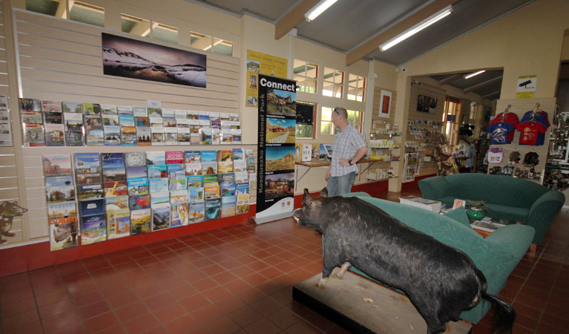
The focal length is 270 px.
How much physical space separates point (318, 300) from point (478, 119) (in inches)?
535

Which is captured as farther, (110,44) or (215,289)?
(110,44)

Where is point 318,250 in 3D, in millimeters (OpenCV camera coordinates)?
(486, 1190, 3799)

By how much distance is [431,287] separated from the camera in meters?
1.60

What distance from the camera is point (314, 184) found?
611 centimetres

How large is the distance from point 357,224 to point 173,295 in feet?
6.61

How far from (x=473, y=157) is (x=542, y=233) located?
848 cm

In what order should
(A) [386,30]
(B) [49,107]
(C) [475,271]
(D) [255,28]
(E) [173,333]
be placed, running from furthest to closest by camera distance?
(A) [386,30] > (D) [255,28] > (B) [49,107] > (E) [173,333] > (C) [475,271]

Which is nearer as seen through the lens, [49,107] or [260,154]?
[49,107]

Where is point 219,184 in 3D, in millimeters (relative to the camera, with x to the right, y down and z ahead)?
(-1093, 292, 4461)

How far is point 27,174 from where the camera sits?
303 cm

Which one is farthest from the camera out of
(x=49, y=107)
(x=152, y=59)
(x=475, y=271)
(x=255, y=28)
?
(x=255, y=28)

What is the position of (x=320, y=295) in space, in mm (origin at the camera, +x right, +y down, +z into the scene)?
(314, 1137, 2354)

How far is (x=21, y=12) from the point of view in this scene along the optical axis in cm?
285

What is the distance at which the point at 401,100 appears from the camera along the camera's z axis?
755 centimetres

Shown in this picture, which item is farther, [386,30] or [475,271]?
[386,30]

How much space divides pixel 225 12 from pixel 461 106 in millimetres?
10569

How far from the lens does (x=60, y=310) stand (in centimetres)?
243

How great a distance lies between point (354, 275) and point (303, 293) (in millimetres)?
554

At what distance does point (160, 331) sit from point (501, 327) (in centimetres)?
239

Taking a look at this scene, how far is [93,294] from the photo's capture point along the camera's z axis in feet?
8.75

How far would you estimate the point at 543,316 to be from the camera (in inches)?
99.9

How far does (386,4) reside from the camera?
482 centimetres
